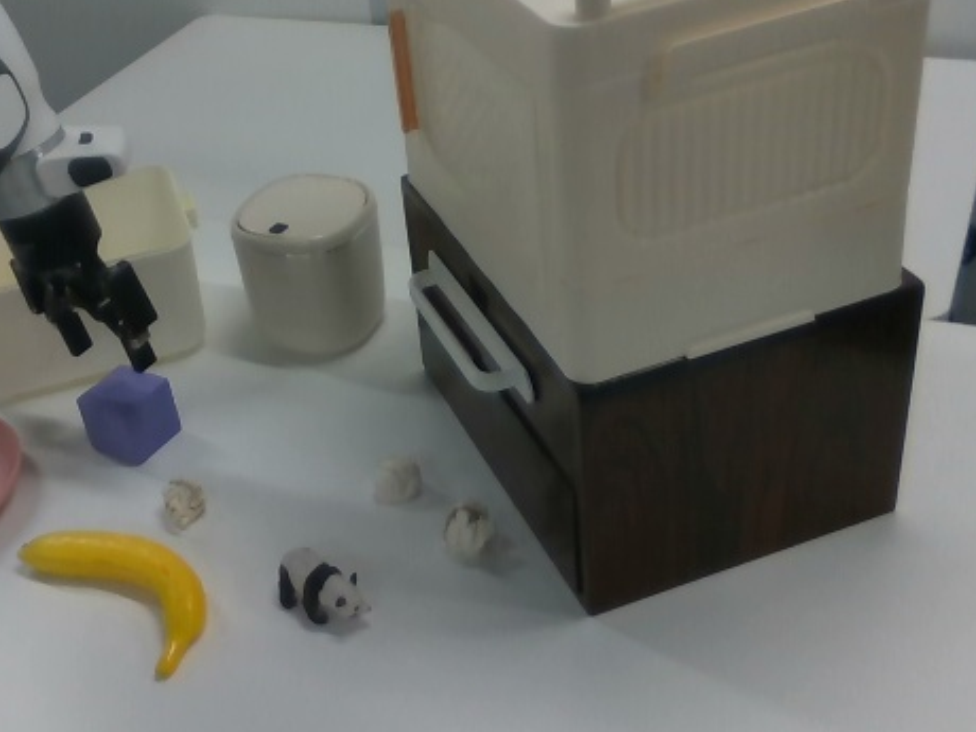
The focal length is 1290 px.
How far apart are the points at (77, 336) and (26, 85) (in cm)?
25.9
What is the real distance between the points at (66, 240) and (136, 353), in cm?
11.5
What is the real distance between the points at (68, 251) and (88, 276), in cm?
2.7
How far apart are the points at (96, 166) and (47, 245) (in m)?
0.079
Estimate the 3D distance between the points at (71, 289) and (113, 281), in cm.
5.1
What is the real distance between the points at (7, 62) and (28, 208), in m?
0.115
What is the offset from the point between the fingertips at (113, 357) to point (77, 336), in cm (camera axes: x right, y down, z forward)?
-3.6, -1.8, 2.1
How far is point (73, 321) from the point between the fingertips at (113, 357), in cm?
5.3
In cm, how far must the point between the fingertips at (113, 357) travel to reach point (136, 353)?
5.6
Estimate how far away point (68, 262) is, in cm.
105.1
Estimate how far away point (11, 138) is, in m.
0.935
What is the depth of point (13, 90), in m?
0.950
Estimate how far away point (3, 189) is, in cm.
100.6
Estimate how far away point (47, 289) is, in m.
1.097
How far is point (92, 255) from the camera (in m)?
1.062
